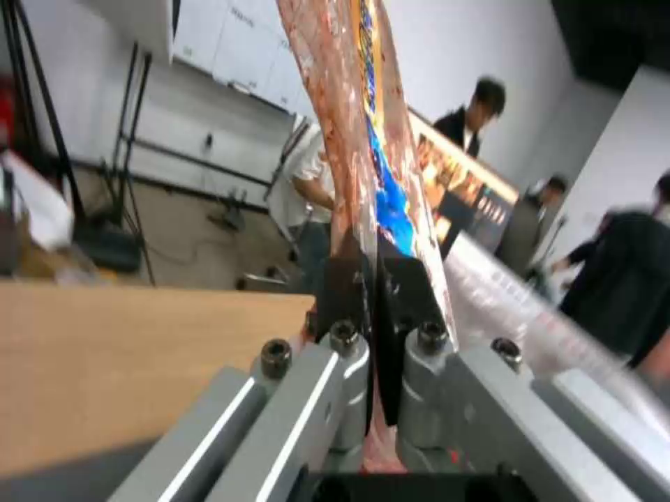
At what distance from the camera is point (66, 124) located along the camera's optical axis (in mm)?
2460

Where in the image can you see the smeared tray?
(363,139)

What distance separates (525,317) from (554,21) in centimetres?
550.3

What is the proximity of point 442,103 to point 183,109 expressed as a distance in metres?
2.830

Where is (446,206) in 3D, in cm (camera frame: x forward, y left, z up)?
(157.2, -50.5, 16.7)

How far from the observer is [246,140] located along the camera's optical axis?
11.244 ft

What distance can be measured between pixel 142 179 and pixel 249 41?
1290 mm

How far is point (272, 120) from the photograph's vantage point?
11.539 feet

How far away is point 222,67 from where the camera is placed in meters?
2.834

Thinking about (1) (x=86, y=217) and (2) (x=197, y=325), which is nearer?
(2) (x=197, y=325)

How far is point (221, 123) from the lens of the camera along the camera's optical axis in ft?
10.466

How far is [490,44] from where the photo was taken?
408.1 cm

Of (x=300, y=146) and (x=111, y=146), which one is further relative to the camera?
(x=111, y=146)

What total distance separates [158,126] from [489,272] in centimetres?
307.9

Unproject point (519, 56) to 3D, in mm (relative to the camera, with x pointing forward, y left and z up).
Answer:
(4485, -2417, 1969)

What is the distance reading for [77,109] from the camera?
2463 mm

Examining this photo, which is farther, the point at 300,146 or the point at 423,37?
the point at 423,37

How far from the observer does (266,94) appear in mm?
3230
